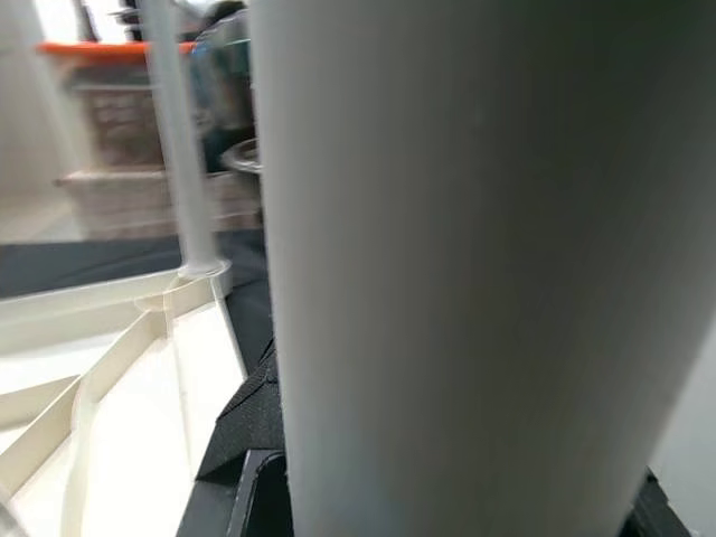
depth to the leg at pixel (x=470, y=269) (inches) ... 1.8
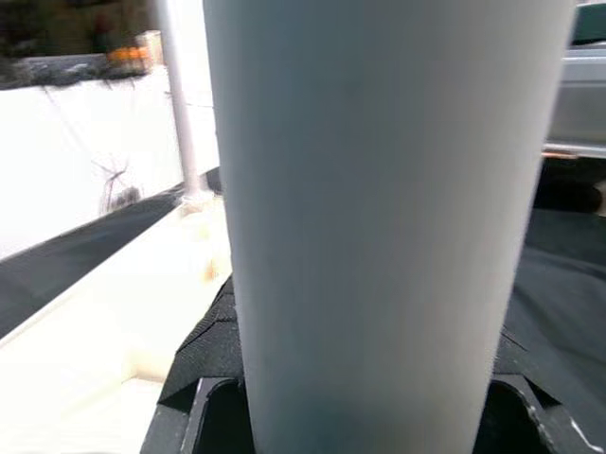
depth to the leg at pixel (x=379, y=218) (inches) ... 1.8
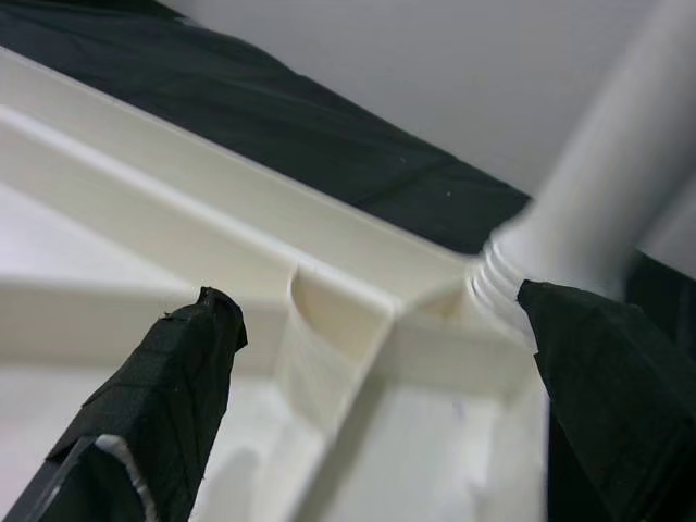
depth to pixel (x=596, y=408) (inches) ... 3.0
